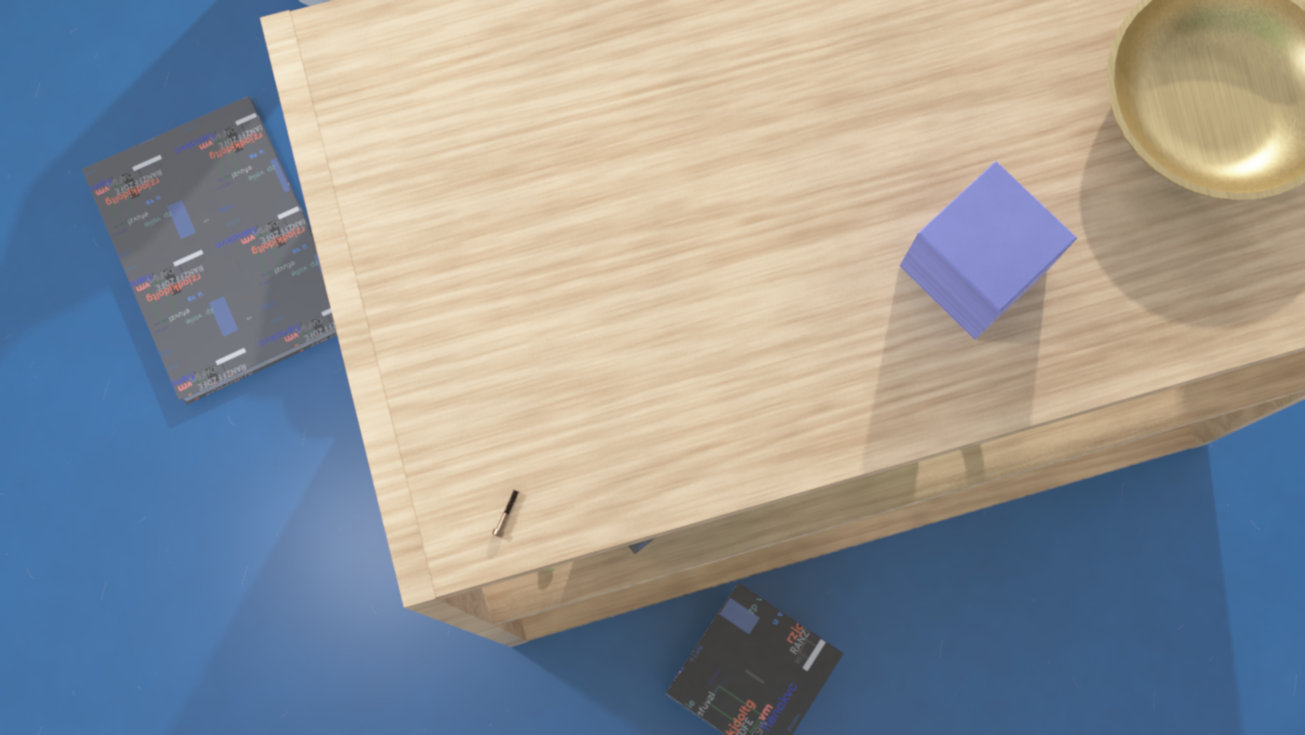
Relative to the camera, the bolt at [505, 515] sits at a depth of 57.6 centimetres.
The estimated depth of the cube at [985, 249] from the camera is 55.9 centimetres.
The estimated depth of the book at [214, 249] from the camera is 104.4 centimetres.
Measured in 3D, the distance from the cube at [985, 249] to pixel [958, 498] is 47.5 centimetres.
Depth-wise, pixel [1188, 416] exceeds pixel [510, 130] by 18.5 centimetres.
